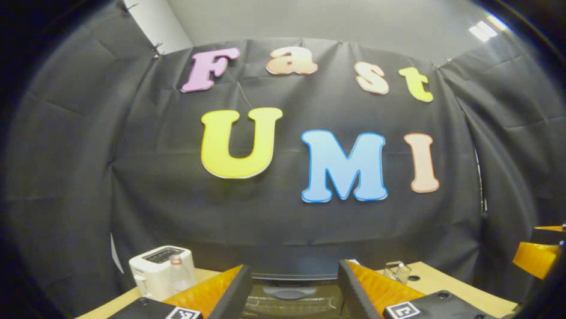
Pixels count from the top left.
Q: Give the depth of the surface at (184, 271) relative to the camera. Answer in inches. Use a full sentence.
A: The surface at (184, 271) has a depth from the camera of 14.3 inches.
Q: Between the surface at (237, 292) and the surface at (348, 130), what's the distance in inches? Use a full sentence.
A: The segment joining the surface at (237, 292) and the surface at (348, 130) has a length of 32.2 inches.
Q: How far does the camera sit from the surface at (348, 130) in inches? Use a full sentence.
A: The surface at (348, 130) has a depth from the camera of 31.7 inches.
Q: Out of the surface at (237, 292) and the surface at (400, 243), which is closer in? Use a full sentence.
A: In the depth comparison of the surface at (237, 292) and the surface at (400, 243), the closer one is the surface at (237, 292).
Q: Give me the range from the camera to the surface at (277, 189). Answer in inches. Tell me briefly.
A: The depth of the surface at (277, 189) is 28.8 inches.
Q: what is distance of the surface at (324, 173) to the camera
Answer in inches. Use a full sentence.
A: Looking through the camera, the surface at (324, 173) is about 29.4 inches away.
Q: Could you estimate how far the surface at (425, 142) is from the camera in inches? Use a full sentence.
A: The distance between the lens and the surface at (425, 142) is 31.0 inches.
